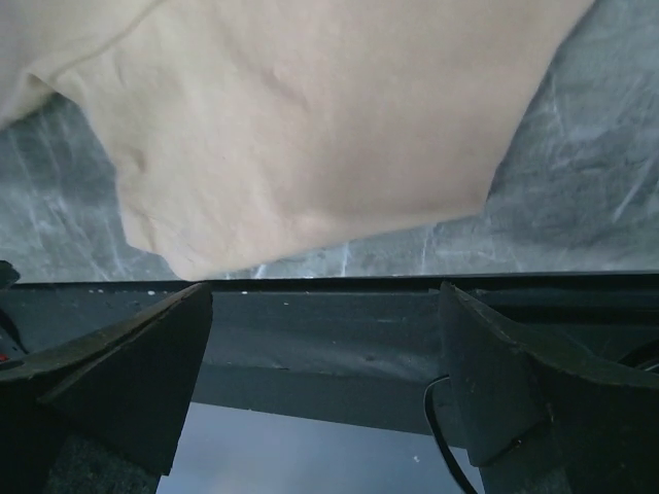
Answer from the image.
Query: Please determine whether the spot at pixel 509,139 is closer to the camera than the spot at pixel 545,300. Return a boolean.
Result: true
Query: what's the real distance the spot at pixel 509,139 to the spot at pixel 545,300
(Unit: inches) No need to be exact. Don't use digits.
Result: three inches
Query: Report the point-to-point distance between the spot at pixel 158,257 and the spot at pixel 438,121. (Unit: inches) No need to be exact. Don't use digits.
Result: seven inches
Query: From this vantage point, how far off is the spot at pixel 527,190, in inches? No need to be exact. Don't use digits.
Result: six inches
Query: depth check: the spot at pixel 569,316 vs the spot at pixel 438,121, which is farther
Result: the spot at pixel 569,316
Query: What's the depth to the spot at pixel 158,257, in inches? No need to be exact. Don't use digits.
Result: ten inches
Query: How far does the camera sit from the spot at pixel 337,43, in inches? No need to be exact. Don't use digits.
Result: six inches
